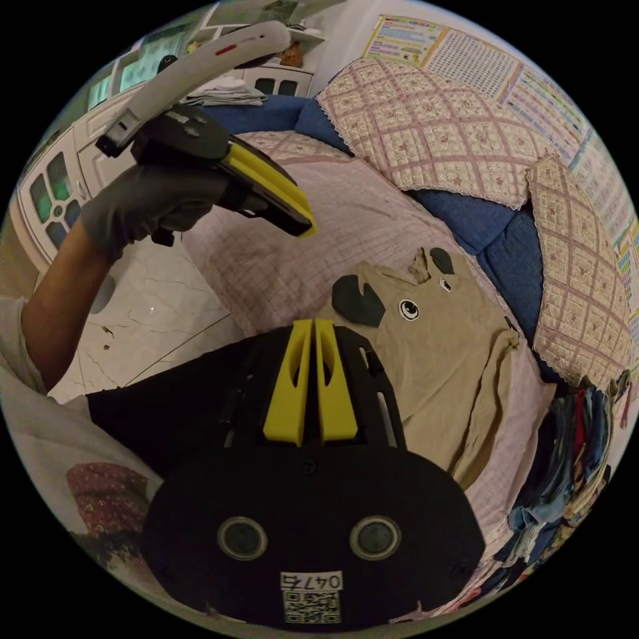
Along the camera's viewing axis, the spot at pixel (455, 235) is 0.52 m out.
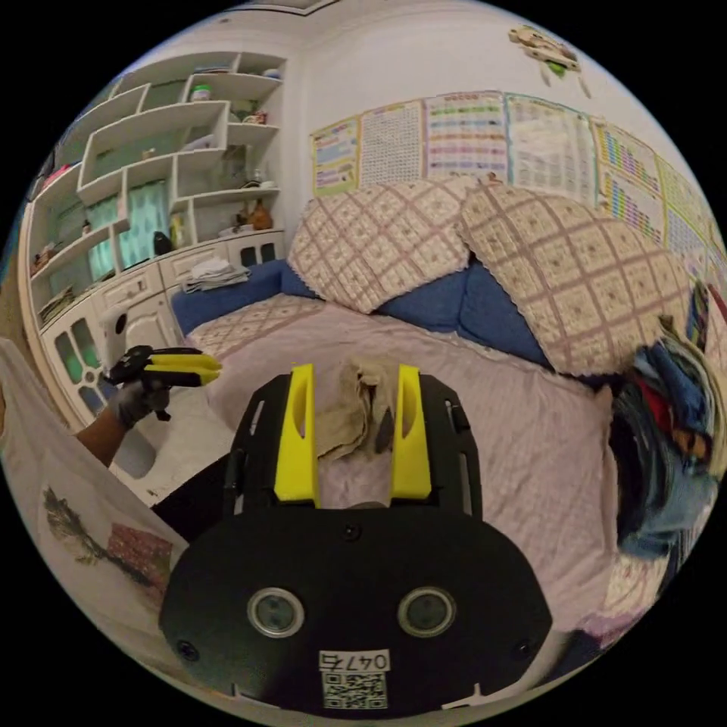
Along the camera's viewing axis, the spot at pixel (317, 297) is 1.11 m out.
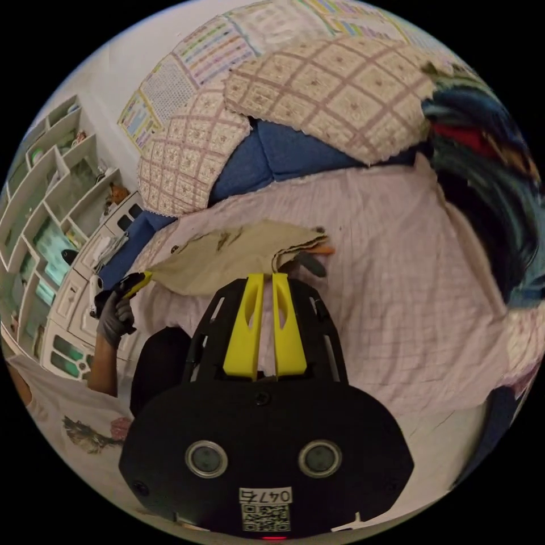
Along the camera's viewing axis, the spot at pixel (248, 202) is 0.59 m out.
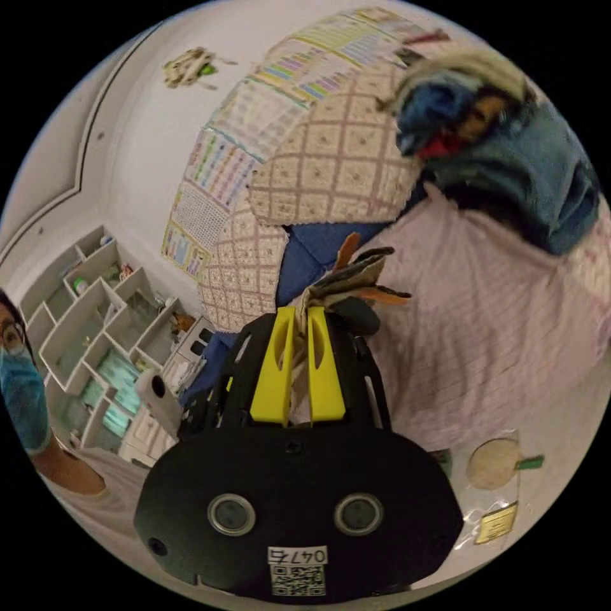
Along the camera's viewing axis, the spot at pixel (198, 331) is 1.72 m out.
